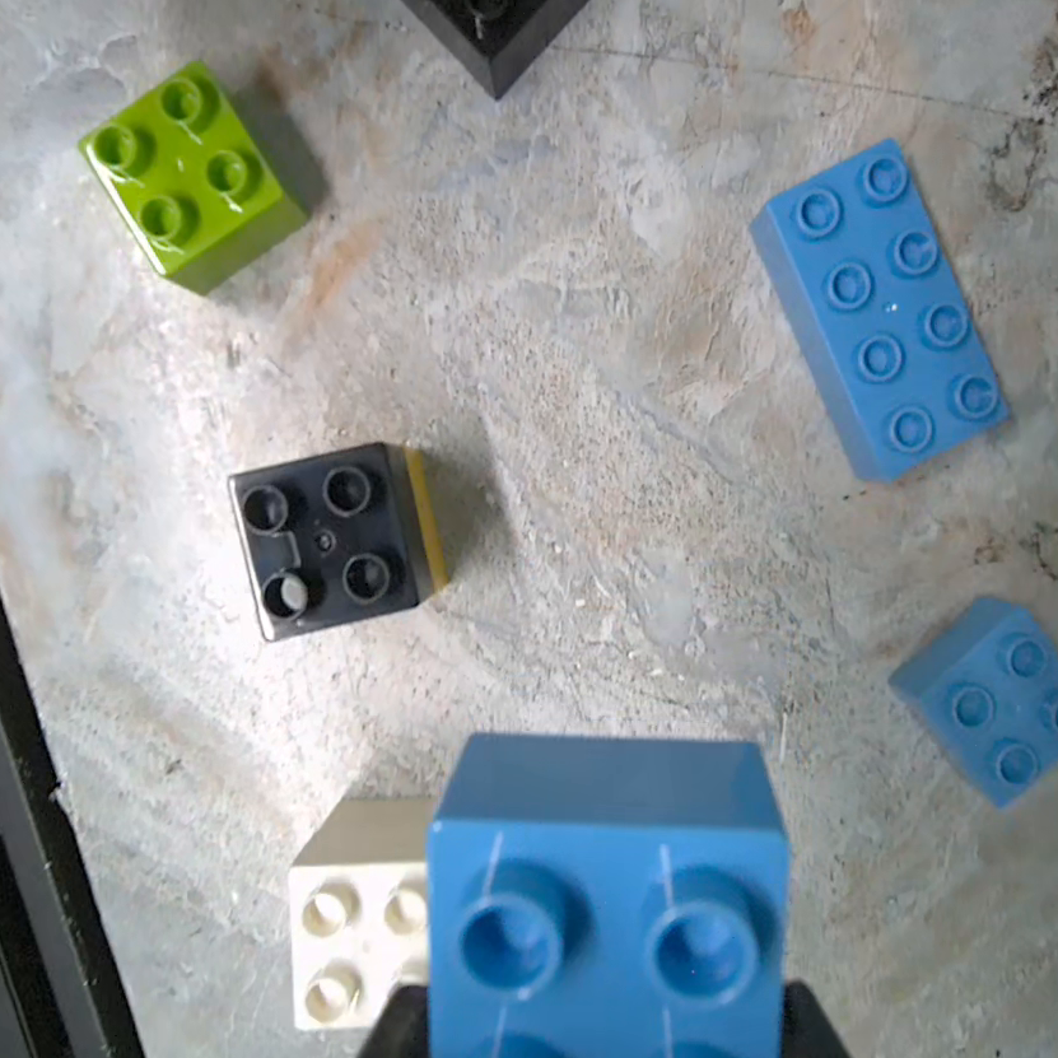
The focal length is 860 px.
### teleop here, will the light blue square brick at pixel [993, 688] fit between the pads at 18mm open?
[a] Yes
[b] No
b

### Which is nearer to us in this shot, the long blue brick at pixel [604, 847] or the light blue square brick at pixel [993, 688]?
[a] the long blue brick
[b] the light blue square brick
a

### how far the long blue brick at pixel [604, 847] from the light blue square brick at pixel [993, 688]
[a] 102mm
[b] 145mm
[c] 72mm
b

